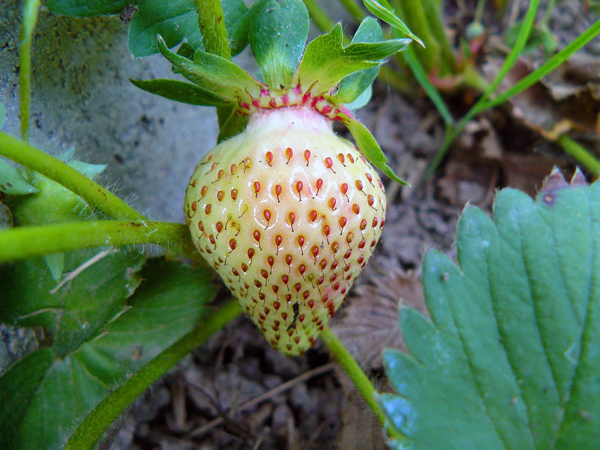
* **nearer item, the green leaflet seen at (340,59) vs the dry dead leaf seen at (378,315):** The green leaflet.
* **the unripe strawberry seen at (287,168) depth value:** 8.0cm.
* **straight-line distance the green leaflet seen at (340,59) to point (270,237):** 2.5cm.
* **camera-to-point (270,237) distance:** 8.0cm.
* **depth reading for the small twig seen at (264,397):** 11.2cm.
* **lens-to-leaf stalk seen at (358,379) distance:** 9.5cm.
